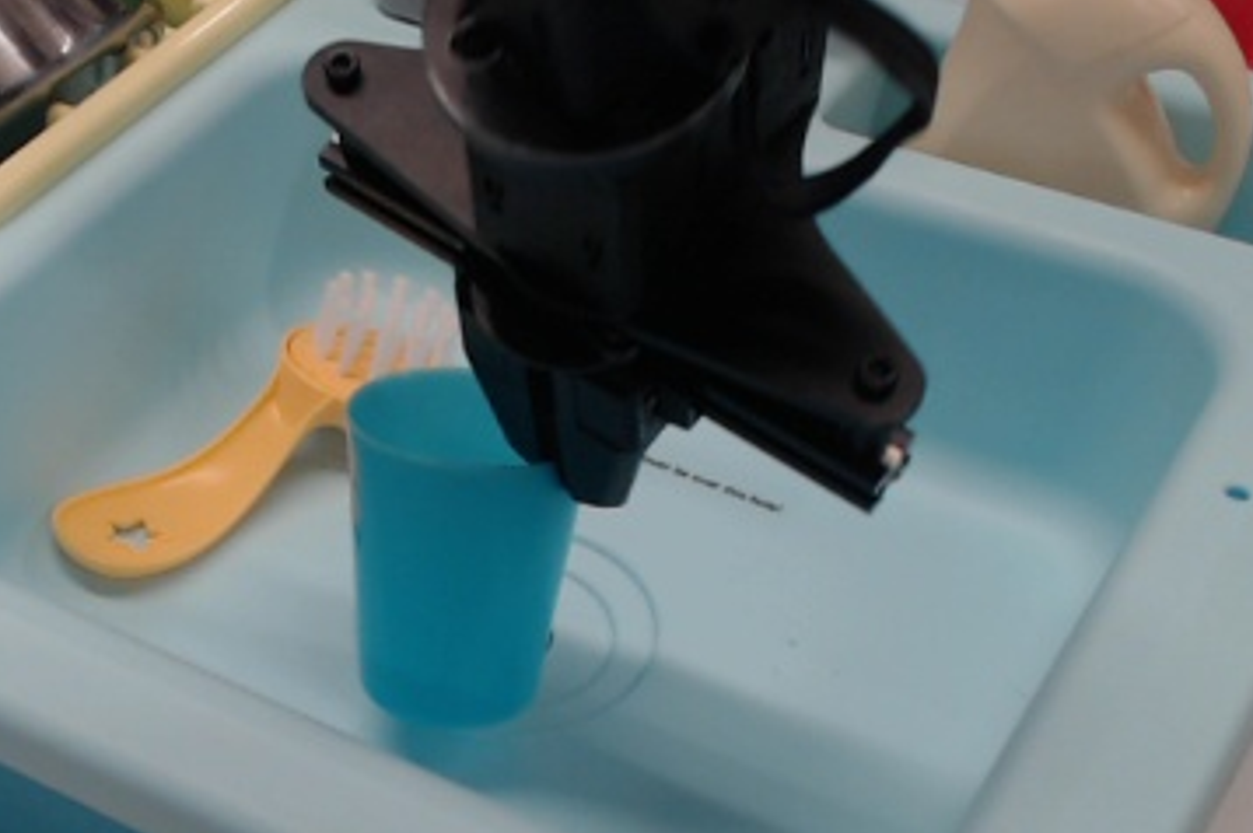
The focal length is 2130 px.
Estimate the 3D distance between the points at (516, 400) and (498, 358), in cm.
1.3
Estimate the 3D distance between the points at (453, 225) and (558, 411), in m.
0.045
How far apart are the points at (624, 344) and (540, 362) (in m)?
0.031
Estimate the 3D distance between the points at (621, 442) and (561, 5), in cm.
9.9
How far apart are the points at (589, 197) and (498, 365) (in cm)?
6.2
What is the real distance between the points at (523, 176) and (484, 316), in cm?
4.1
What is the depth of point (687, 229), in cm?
29.1
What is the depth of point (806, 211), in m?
0.294
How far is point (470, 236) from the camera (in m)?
0.315
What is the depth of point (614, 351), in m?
0.306
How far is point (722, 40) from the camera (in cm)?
23.7
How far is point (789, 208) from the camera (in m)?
0.294
